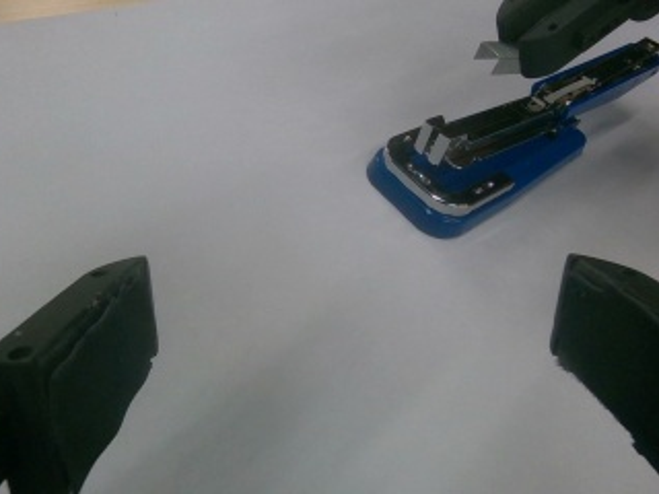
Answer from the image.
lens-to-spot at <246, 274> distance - 0.175 m.
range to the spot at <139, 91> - 0.235 m.
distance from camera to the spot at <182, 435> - 0.134 m.
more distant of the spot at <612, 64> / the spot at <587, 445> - The spot at <612, 64>.
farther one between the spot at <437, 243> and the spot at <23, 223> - The spot at <437, 243>.
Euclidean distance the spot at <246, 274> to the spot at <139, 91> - 0.132 m.
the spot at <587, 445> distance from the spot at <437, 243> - 0.093 m.
